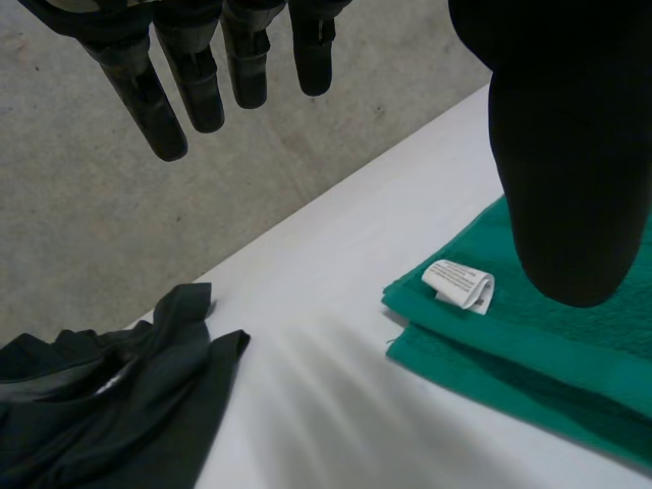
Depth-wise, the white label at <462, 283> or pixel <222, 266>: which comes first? the white label at <462, 283>
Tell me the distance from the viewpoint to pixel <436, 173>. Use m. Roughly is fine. approx. 0.52 m
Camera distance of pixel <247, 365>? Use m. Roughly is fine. approx. 0.35 m
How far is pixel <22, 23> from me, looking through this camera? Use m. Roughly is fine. approx. 0.53 m
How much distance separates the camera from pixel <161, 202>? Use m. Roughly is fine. approx. 0.64 m
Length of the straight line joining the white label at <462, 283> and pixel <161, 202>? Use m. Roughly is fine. approx. 0.53 m
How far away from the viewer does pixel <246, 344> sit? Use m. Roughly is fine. approx. 0.37 m
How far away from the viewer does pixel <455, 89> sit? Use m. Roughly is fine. approx. 0.83 m
